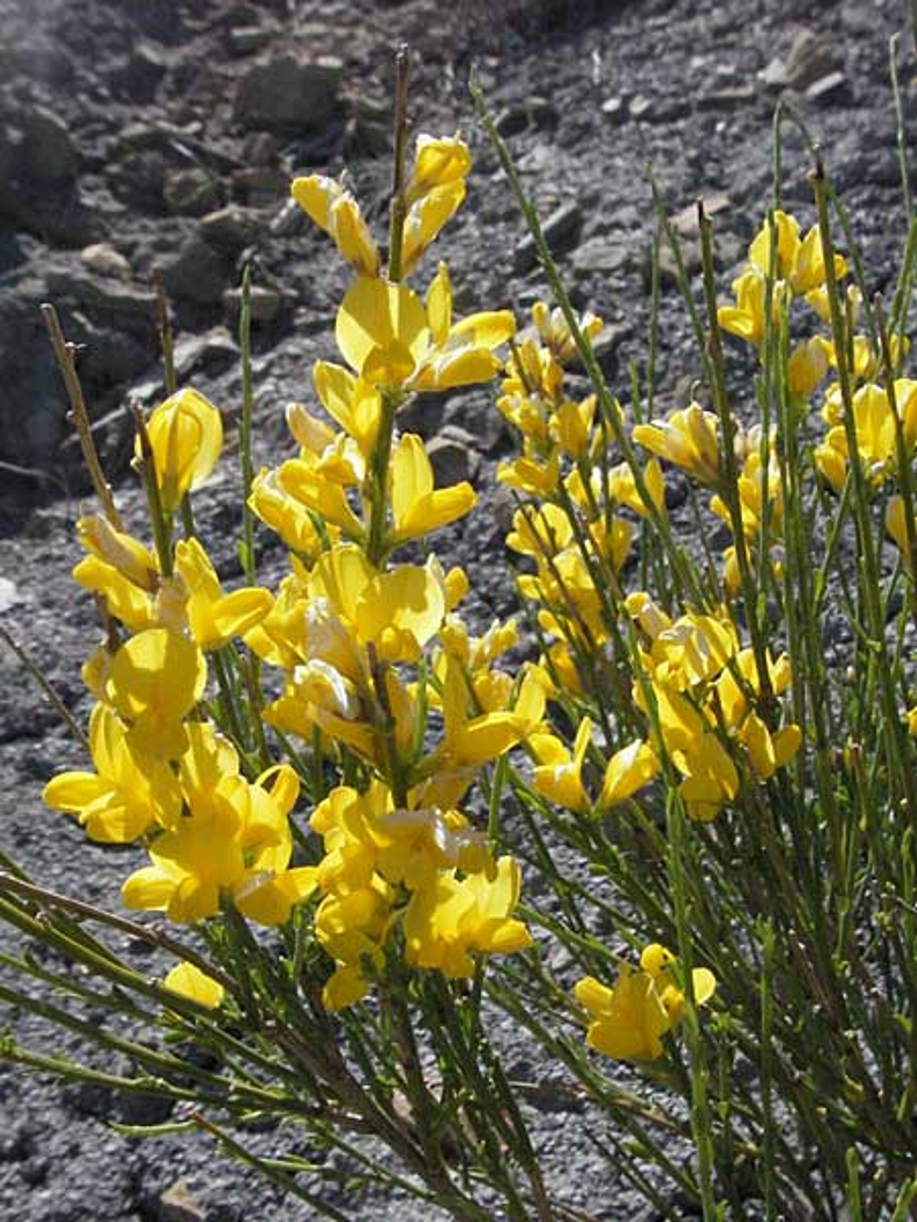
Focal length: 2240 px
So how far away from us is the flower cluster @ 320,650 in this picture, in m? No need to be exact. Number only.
0.25
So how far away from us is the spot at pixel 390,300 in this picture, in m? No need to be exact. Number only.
0.26
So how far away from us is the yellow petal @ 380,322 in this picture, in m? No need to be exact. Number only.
0.26
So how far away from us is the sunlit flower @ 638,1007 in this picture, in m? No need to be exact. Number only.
0.30
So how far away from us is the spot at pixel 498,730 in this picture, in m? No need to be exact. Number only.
0.26
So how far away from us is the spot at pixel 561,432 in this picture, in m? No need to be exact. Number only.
0.39
